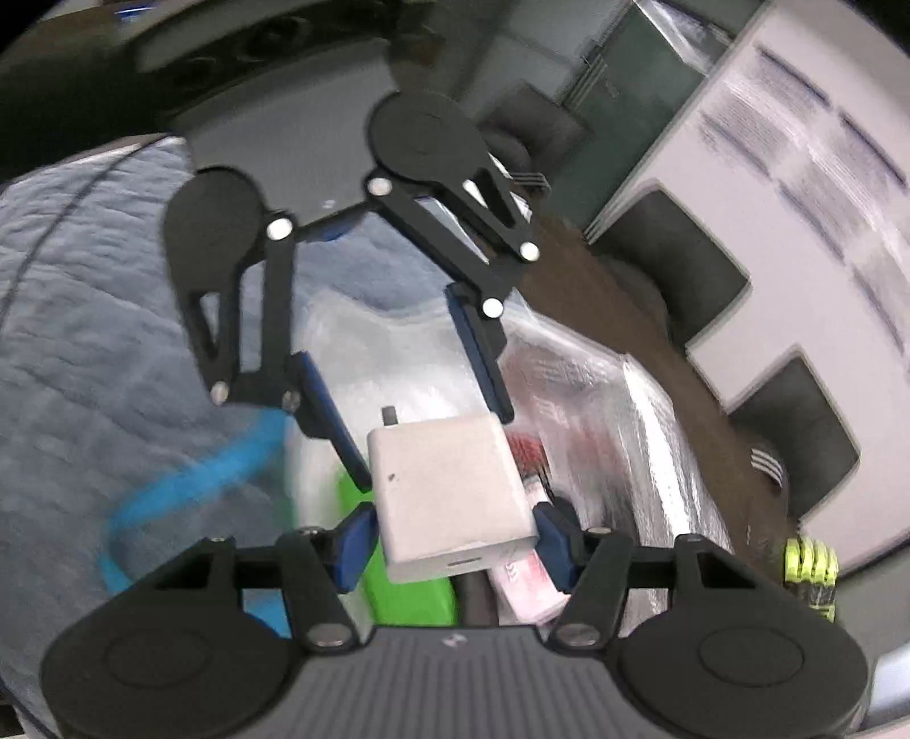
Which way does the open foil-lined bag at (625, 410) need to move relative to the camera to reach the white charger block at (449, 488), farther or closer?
Closer.
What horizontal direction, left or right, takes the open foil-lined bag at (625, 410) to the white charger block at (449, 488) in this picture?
Left.
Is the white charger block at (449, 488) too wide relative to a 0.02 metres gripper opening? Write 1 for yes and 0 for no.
1
